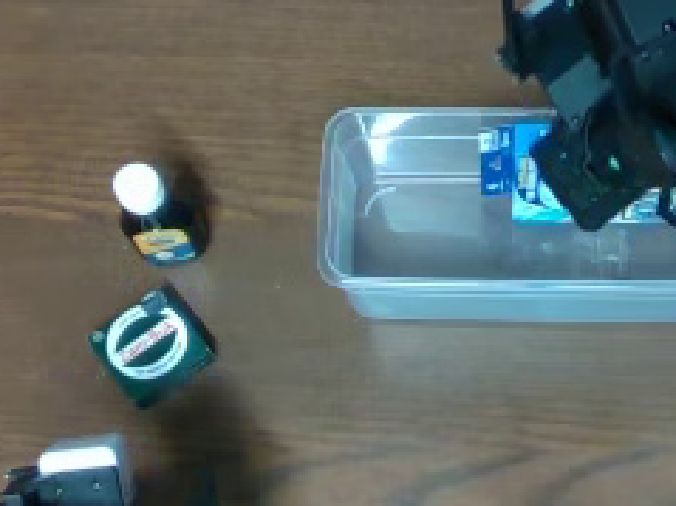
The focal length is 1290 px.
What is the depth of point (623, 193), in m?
0.77
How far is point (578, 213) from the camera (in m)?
0.76
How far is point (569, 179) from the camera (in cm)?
75.9
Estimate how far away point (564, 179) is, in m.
0.76
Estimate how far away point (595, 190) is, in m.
0.76
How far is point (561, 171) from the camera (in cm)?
75.8
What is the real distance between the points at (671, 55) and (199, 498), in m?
0.36
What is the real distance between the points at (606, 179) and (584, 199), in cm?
1.8
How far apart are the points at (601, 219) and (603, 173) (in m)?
0.03
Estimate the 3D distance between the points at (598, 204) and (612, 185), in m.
0.01
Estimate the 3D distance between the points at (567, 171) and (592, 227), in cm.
3.7
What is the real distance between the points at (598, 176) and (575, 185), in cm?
1.4
